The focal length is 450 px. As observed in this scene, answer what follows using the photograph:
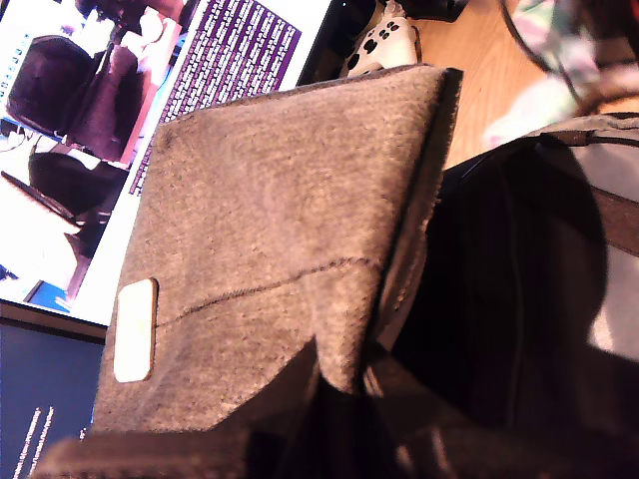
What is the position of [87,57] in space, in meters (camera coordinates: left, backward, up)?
(0.252, -0.478, 0.198)

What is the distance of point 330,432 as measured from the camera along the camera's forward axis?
103 mm

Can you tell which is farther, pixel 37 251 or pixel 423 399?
pixel 37 251

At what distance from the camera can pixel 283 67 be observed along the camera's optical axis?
0.574 metres

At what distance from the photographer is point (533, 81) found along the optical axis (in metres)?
0.447

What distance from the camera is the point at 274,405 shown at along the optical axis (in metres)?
0.088

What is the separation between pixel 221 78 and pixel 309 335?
492 mm

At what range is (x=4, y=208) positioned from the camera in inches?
18.54

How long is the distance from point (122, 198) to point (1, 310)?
17.4cm

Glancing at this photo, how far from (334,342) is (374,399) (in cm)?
1.9

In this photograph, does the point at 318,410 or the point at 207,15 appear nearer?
the point at 318,410

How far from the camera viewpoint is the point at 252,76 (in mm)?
559

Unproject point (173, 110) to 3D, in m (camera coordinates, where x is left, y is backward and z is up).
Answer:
(0.177, -0.525, 0.156)

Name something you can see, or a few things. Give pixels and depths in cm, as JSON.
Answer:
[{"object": "controller", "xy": [385, 45], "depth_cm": 59.7}]

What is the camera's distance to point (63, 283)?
1.662ft

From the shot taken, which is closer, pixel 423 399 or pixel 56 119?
pixel 423 399

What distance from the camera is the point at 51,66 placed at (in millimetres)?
465

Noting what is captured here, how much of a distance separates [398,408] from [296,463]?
0.84 inches
